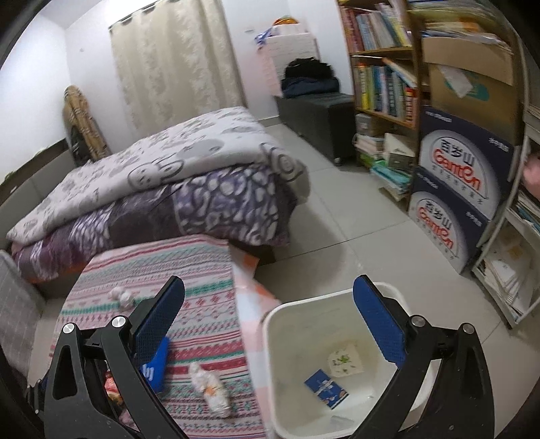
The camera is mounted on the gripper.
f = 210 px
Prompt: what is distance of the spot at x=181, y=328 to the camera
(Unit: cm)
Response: 30.4 centimeters

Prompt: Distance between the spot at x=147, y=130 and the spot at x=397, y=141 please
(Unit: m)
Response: 2.617 meters

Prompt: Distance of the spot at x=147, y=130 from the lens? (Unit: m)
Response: 2.102 meters

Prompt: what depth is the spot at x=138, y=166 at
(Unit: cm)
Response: 58.2 centimeters

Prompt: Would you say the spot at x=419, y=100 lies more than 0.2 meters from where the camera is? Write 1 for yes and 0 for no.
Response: 1

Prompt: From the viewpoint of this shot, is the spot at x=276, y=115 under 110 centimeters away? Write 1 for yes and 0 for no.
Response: 0

